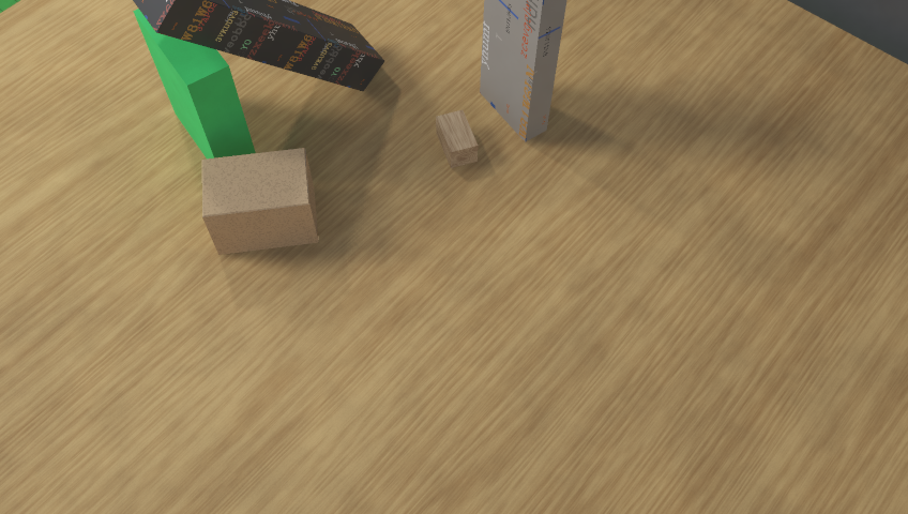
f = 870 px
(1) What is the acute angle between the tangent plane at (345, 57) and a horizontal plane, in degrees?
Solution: about 90°
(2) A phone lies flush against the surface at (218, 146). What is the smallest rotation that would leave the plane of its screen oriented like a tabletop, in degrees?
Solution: about 90°
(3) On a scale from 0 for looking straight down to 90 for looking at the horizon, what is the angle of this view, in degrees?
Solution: about 31°
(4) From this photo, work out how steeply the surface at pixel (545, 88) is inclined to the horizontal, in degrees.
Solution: about 90°
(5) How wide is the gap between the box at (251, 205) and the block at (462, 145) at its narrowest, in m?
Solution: about 0.109 meters
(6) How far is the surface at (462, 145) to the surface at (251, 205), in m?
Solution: about 0.174 meters
